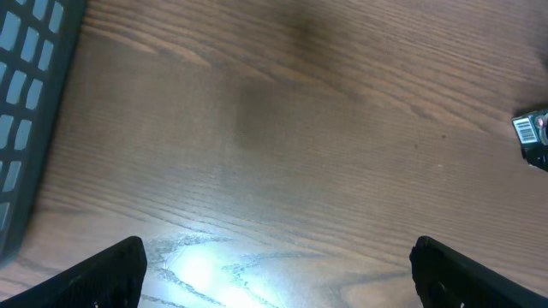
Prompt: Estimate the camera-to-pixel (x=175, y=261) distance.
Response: Looks like 29.5 centimetres.

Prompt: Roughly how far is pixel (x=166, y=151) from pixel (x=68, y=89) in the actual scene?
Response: Looks like 12.3 centimetres.

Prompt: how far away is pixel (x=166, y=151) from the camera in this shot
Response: It's about 30.1 centimetres away.

